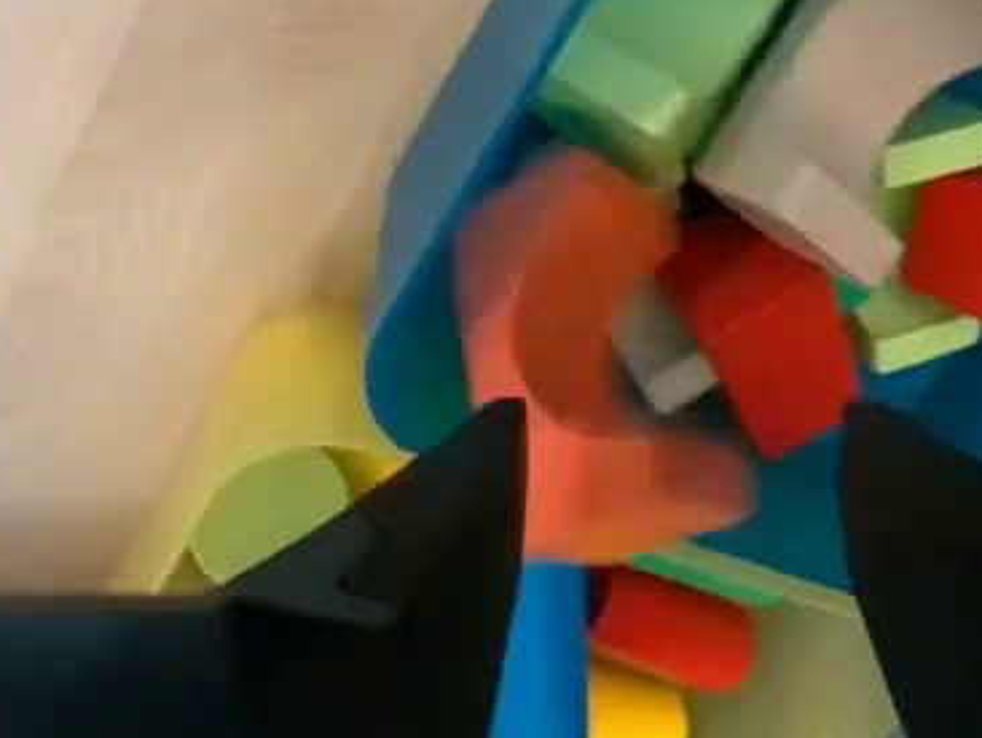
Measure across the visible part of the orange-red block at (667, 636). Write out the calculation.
True span ~ 2.8 cm
Edges: (654, 674), (686, 586)
Span in pixels = sqrt((686 - 654)**2 + (674 - 586)**2) = 94 px
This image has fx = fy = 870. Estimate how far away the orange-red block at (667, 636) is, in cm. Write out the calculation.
Distance = focal length * true span / span in pixels = 870 * 2.8 / 94 = 25.9 cm
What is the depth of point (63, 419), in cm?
19.6
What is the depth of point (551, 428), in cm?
13.9
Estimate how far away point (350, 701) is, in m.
0.049
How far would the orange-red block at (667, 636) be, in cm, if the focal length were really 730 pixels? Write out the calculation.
Distance = focal length * true span / span in pixels = 730 * 2.8 / 94 = 21.7 cm
